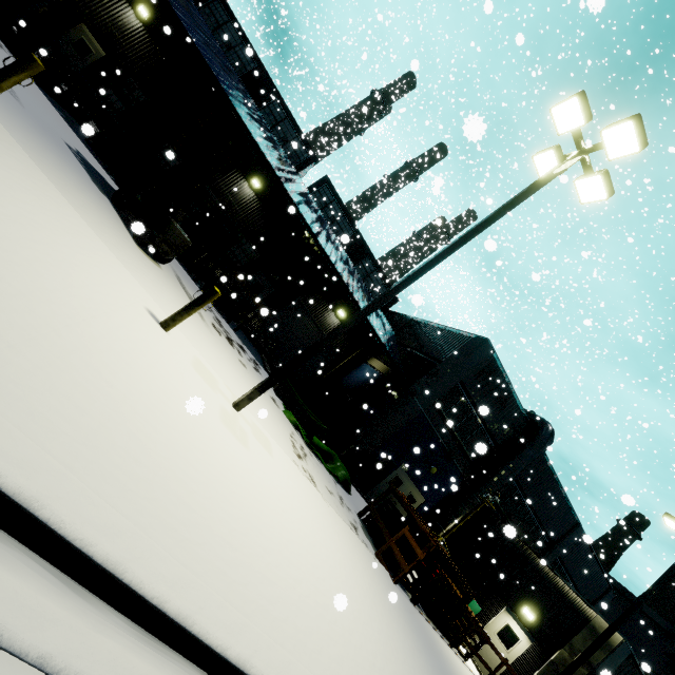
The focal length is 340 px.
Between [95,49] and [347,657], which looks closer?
[347,657]

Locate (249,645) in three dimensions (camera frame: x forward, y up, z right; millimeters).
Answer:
(2615, -2390, -682)

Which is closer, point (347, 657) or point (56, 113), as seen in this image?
point (347, 657)

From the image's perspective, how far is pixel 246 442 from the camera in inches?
236

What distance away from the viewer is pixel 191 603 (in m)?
2.39

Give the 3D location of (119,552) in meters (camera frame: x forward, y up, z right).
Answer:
(2.14, -1.36, -1.38)

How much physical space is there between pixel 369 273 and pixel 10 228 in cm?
2385

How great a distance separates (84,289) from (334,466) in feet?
37.5

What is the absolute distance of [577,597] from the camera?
1394 centimetres

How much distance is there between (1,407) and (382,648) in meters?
6.14

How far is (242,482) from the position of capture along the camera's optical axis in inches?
184

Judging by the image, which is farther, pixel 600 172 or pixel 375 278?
pixel 375 278

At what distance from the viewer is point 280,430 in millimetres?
10062

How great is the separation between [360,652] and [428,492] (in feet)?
51.8

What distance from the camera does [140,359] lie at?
4.37 m

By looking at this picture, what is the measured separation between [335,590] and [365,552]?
4140 millimetres

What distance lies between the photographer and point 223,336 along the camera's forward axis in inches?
470

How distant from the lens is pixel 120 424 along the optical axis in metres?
3.08

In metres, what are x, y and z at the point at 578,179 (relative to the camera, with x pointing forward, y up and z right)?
(8.26, 3.86, 5.90)

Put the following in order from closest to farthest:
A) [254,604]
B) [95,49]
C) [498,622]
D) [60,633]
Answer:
[60,633] < [254,604] < [498,622] < [95,49]

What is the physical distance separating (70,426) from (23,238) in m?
2.58

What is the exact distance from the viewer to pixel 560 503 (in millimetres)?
22156

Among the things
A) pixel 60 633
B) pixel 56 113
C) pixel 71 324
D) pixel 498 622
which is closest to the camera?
pixel 60 633
